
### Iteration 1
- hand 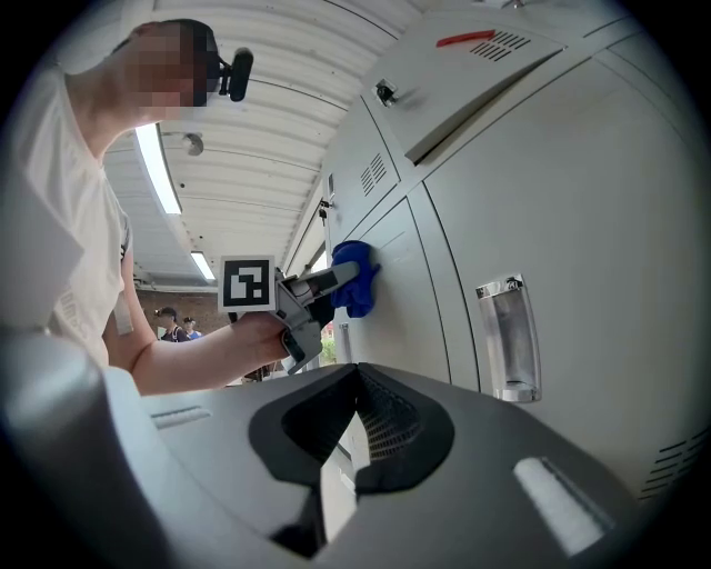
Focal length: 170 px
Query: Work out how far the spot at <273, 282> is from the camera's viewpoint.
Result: 175 millimeters
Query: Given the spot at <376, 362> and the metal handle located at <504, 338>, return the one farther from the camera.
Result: the spot at <376, 362>
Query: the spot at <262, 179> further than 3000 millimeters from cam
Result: no
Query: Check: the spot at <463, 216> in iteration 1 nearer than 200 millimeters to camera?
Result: yes

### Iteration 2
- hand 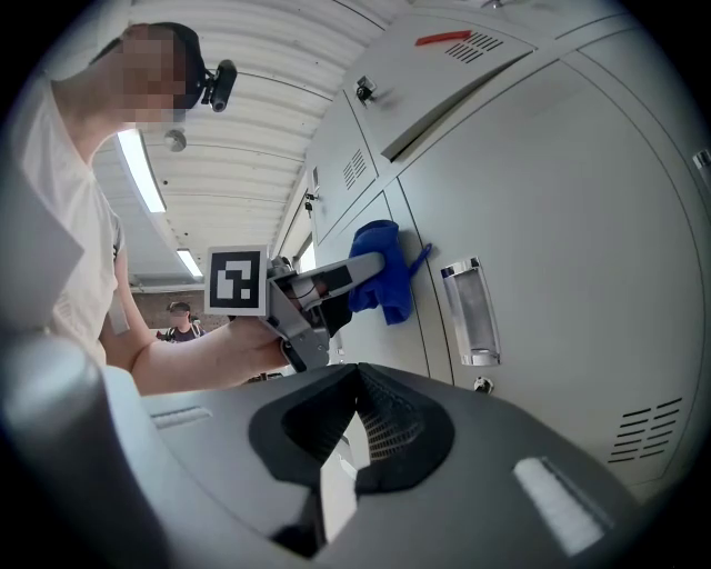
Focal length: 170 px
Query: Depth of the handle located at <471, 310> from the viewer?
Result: 147 millimeters
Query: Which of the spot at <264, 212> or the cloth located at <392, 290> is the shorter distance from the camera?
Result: the cloth located at <392, 290>
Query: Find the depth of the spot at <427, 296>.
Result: 189 millimeters

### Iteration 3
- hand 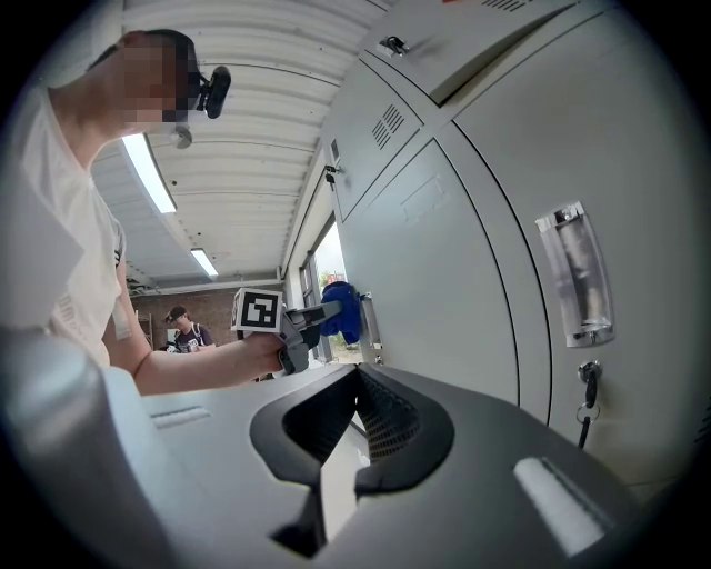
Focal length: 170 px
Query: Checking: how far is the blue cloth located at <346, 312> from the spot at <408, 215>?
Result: 219 millimeters
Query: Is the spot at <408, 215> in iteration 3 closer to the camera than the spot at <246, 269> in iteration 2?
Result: no
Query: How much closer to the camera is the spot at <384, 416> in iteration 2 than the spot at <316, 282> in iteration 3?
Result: 3169 millimeters
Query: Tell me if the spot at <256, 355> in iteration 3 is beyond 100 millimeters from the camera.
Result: yes
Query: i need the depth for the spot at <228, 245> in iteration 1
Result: 2563 millimeters
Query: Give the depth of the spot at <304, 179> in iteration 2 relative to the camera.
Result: 1633 millimeters
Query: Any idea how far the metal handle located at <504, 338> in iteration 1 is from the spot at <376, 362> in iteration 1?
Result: 193 millimeters
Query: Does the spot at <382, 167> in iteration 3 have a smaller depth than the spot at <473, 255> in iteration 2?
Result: no
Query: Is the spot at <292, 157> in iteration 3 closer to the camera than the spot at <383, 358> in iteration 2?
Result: no
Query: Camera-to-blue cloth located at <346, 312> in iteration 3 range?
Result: 340 millimeters
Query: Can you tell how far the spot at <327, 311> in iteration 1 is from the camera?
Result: 261 millimeters
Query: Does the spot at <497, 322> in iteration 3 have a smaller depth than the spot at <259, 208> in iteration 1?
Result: yes
